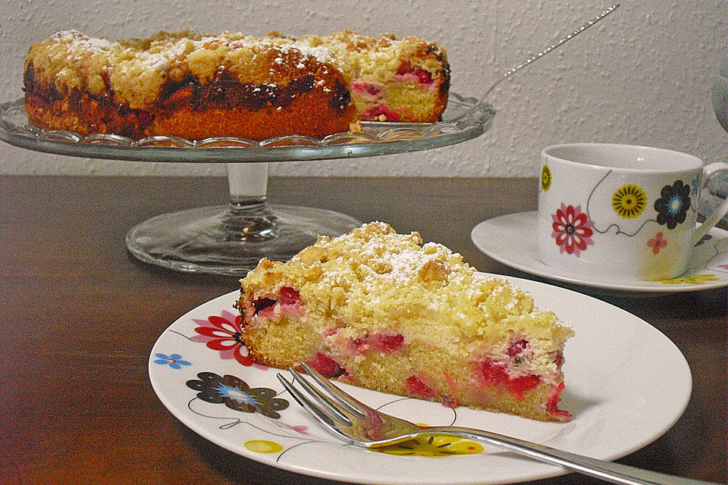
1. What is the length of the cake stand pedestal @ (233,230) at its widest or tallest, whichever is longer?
14.0 cm or so.
